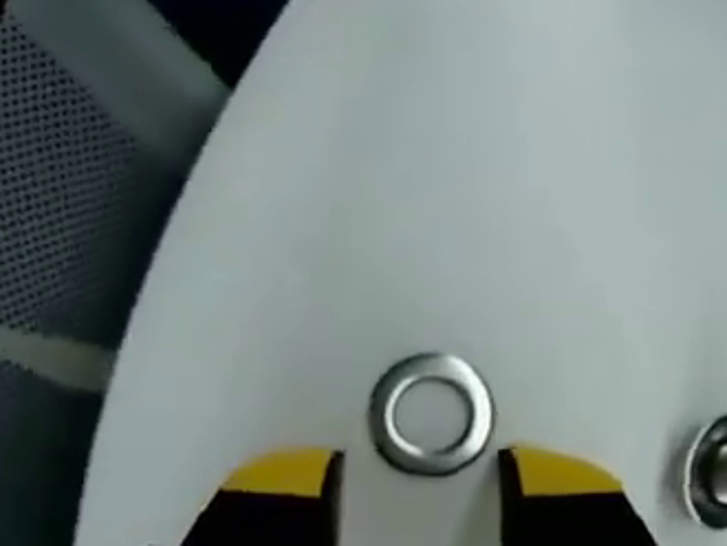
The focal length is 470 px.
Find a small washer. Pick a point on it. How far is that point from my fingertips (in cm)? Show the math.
Where the fingertips would meet: at (416, 462), depth ≈ 12.5 cm
Small washer: at (454, 370), depth ≈ 13.1 cm
Ahead = object depth - fingertip depth = 13.1 - 12.5 = 0.6 cm
Right of the fingertips ≈ 1.1 cm
Down from the fingertips ≈ -2.7 cm
Distance = √(ahead² + right² + down²) = √(0.6² + 1.1² + (-2.7)²) = 3.0 cm
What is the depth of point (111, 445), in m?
0.127
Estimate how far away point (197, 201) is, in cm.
16.8
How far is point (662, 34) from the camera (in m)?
0.200
